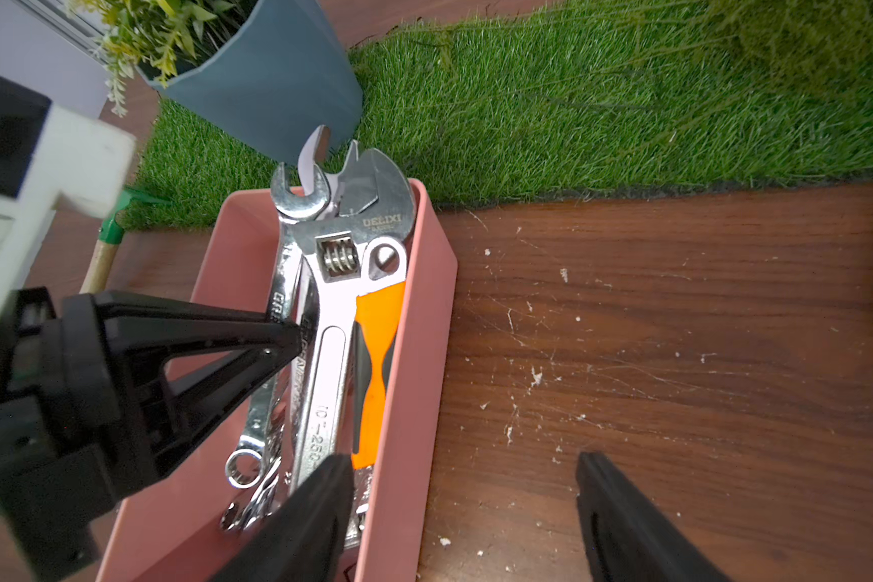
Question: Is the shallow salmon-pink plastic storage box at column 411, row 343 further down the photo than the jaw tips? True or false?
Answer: False.

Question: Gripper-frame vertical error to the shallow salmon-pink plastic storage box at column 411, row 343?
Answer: It's 2.3 cm down in the gripper's frame.

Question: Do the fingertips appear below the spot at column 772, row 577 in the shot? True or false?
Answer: False.

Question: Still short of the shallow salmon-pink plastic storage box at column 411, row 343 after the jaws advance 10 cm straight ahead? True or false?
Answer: False

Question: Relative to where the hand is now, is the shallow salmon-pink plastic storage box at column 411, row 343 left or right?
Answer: Looks like left.

